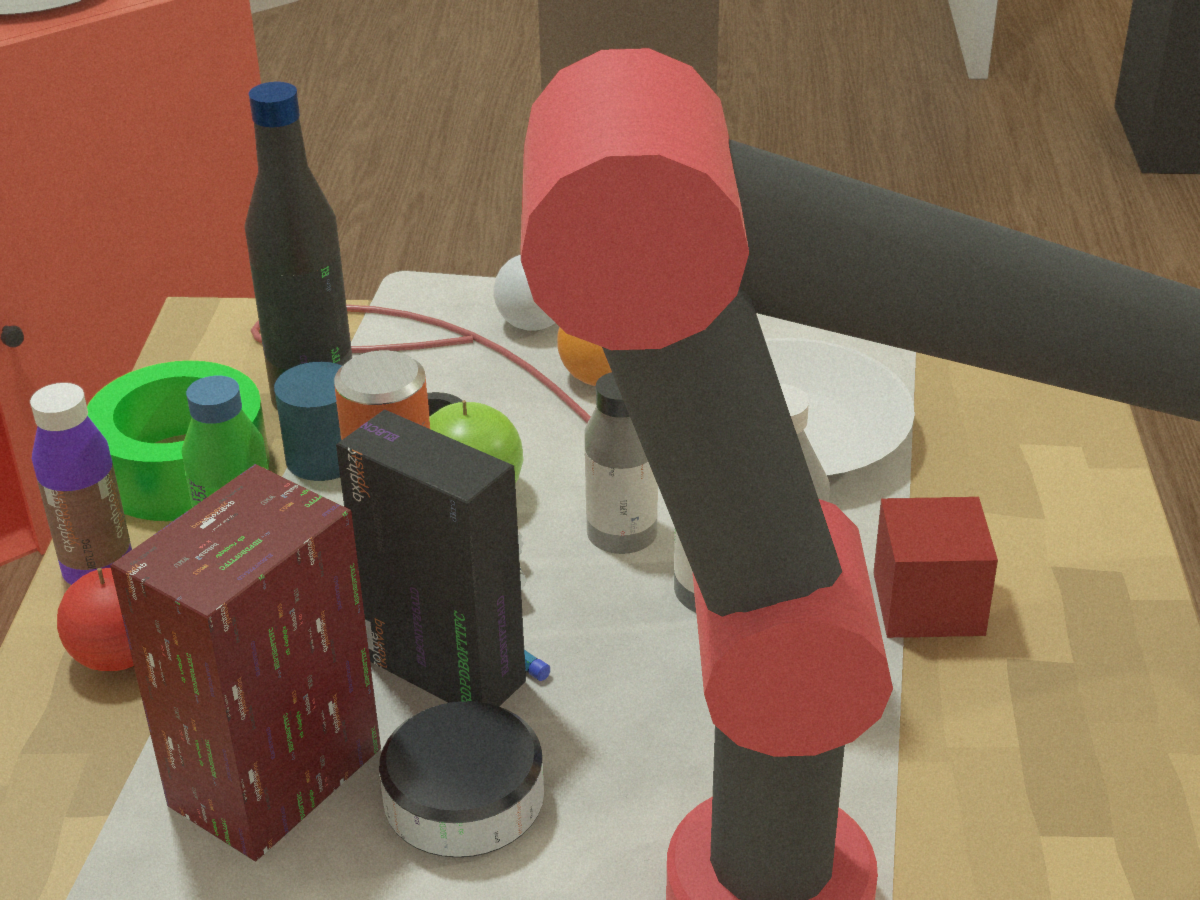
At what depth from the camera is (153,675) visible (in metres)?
0.862

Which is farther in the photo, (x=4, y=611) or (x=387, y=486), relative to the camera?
(x=4, y=611)

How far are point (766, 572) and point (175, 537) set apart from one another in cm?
30.6

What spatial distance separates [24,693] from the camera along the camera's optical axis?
3.291 ft

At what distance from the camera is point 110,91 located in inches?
82.64

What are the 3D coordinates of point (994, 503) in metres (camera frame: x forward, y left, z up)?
(1.130, -0.254, -0.034)

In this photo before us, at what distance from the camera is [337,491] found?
1148mm

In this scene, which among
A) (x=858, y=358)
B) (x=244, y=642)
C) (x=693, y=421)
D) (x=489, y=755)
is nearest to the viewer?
(x=693, y=421)

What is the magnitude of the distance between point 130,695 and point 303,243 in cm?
31.4

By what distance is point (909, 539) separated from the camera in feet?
3.313

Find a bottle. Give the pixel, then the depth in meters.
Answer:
(292, 244), 1.132 meters

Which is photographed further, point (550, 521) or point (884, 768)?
point (550, 521)

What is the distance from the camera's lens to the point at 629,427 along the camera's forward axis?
1044mm

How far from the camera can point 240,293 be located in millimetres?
2354

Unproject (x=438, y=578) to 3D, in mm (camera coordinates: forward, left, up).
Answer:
(934, 86, -68)

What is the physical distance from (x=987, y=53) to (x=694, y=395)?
9.899ft

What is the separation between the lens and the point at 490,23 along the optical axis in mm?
3773

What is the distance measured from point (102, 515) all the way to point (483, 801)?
321mm
